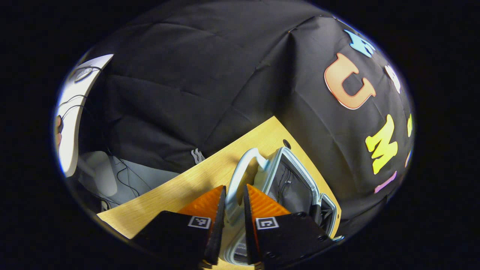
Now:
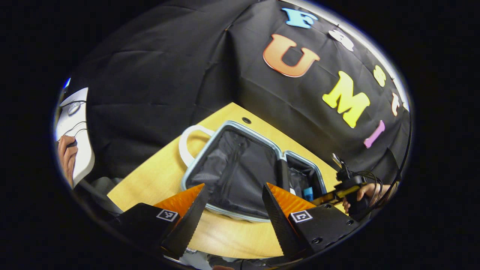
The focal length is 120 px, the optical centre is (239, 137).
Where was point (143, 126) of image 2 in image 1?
[163, 113]
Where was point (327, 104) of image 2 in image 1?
[366, 146]
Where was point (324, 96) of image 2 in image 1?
[367, 138]
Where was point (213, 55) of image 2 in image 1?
[270, 56]
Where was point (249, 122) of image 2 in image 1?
[289, 147]
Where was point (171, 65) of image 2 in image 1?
[219, 52]
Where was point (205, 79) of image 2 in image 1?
[252, 80]
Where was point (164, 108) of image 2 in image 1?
[193, 99]
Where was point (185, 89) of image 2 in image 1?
[226, 85]
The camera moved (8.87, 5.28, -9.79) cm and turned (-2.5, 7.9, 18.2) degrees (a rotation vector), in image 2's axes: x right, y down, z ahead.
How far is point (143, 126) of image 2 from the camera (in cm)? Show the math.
In image 1: (163, 113)
Lens distortion: too large to triangulate
Estimated depth ≈ 53.7 cm
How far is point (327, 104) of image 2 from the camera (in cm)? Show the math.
In image 1: (366, 146)
Lens distortion: too large to triangulate
Estimated depth ≈ 54.9 cm
